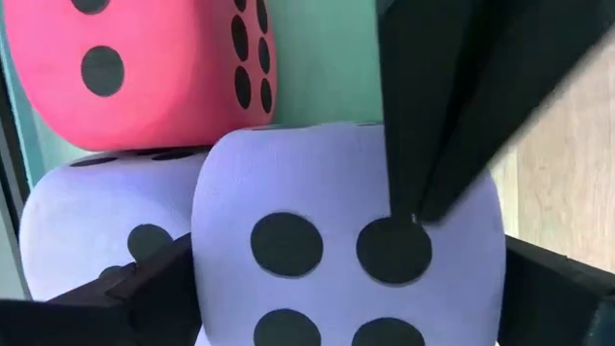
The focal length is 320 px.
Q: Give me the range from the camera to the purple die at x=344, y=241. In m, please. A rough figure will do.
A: About 0.07 m
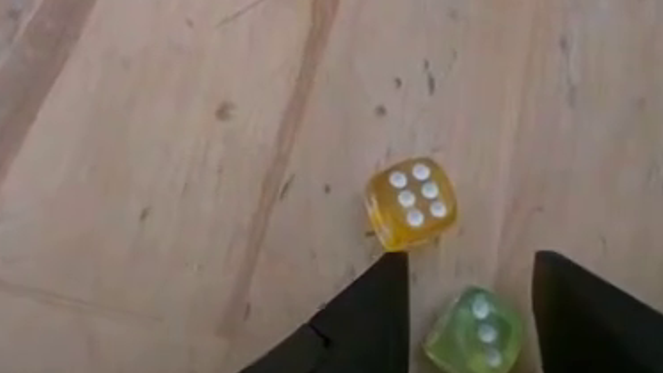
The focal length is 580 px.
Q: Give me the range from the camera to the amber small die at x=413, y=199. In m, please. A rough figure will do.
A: About 0.10 m
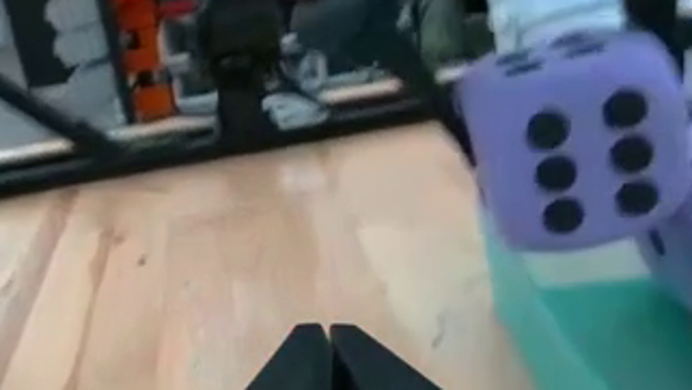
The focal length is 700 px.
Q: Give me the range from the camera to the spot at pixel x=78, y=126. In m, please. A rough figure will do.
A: About 0.65 m
